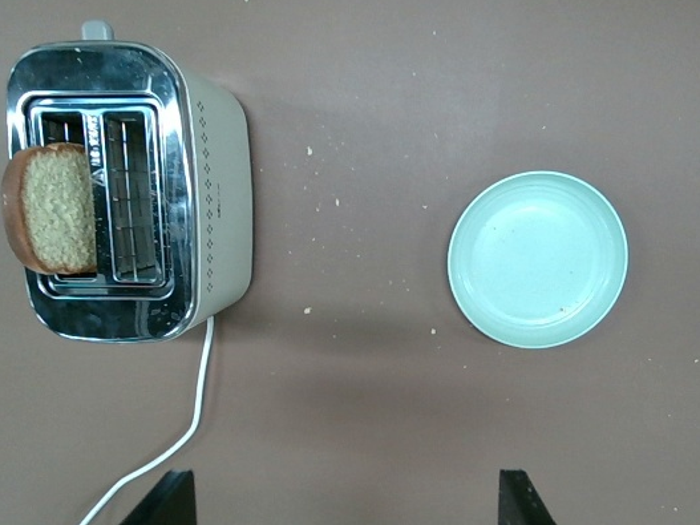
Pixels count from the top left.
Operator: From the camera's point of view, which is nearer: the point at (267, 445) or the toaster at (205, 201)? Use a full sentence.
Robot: Checking the point at (267, 445) against the toaster at (205, 201), the one with less depth is the toaster at (205, 201).
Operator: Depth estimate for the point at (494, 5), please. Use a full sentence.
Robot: The point at (494, 5) has a depth from the camera of 55.2 centimetres.
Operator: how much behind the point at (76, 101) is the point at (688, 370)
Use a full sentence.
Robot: Subtracting the depth of the point at (76, 101) from that of the point at (688, 370) gives 14.5 centimetres.
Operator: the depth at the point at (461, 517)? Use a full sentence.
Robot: The depth of the point at (461, 517) is 62.5 centimetres.
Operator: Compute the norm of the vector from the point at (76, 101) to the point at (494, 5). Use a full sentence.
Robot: The vector from the point at (76, 101) to the point at (494, 5) has a length of 41.9 centimetres.
